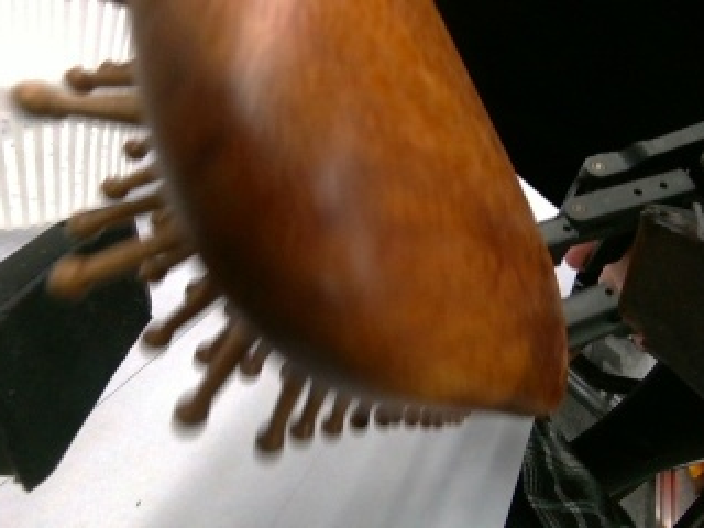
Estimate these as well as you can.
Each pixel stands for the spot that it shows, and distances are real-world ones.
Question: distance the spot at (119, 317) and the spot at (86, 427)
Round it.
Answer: About 6 in

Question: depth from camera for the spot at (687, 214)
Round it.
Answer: About 3 in

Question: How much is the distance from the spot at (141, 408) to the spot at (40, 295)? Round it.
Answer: About 7 in

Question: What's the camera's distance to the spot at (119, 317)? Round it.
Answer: About 3 in

